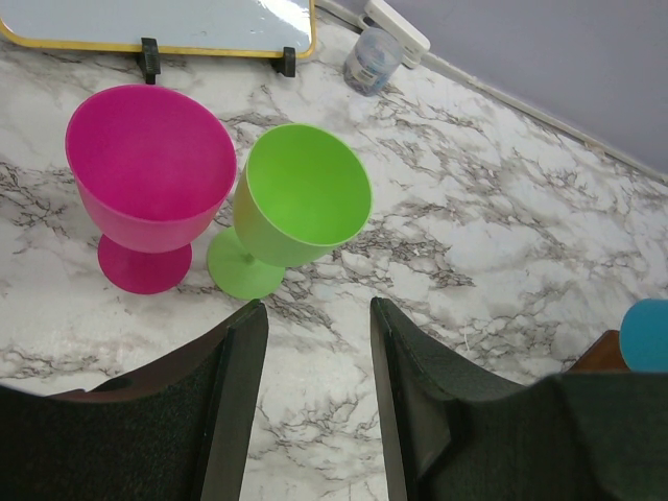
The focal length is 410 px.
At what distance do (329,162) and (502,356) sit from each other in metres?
0.35

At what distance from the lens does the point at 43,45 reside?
0.34 metres

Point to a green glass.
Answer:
[297, 198]

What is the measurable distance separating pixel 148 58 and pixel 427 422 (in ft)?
1.37

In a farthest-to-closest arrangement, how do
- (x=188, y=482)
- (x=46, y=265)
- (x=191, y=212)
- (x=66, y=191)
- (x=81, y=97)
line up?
(x=81, y=97) > (x=66, y=191) > (x=46, y=265) > (x=191, y=212) > (x=188, y=482)

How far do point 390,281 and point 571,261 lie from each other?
0.33m

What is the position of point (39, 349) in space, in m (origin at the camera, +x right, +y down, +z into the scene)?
(-0.221, 0.069, 0.299)

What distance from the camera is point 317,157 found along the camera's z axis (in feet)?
0.93

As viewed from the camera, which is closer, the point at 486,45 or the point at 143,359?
the point at 143,359

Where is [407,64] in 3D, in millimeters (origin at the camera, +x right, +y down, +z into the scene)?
(100, -274, 582)

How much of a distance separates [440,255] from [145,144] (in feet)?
1.16

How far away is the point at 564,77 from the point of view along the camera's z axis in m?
0.65

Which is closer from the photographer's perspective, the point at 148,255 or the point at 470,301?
the point at 148,255

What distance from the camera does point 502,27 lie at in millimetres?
582

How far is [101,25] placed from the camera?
1.180 ft

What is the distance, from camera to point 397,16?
55.5cm

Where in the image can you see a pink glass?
(151,177)

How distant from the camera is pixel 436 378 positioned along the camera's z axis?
7.6 cm

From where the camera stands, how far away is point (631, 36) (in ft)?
1.89
